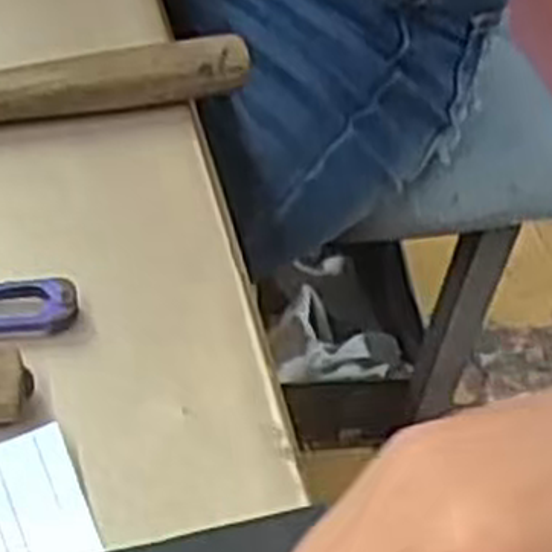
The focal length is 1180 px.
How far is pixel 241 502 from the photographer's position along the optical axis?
357mm

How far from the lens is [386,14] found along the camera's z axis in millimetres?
651

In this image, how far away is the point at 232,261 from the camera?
0.42 metres

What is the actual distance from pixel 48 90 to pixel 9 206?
1.92 inches

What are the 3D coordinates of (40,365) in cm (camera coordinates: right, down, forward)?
(-7.7, 2.9, 37.9)

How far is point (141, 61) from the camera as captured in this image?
1.495 ft

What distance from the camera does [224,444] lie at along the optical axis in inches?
14.52

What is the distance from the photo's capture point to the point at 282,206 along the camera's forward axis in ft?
2.15

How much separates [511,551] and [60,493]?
6.81 inches

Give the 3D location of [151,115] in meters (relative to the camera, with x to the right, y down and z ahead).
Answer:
(-0.048, -0.062, 0.461)

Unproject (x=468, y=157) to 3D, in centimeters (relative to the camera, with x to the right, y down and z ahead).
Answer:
(11.9, -7.2, 76.0)

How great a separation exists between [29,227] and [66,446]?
0.10m

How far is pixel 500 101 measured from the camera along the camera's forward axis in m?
0.81

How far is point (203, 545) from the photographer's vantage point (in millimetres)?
321

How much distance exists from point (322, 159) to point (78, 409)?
0.32 metres

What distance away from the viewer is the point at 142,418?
1.222ft
